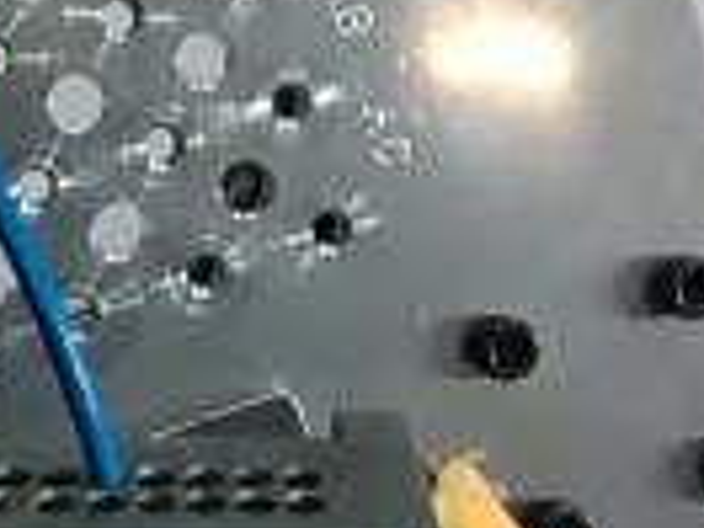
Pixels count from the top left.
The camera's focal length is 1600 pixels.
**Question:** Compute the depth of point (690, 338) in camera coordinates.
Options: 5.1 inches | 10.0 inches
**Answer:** 10.0 inches

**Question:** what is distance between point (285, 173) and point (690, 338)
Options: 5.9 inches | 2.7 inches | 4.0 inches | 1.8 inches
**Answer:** 2.7 inches

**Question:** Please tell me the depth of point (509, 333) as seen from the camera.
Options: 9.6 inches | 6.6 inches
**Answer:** 9.6 inches

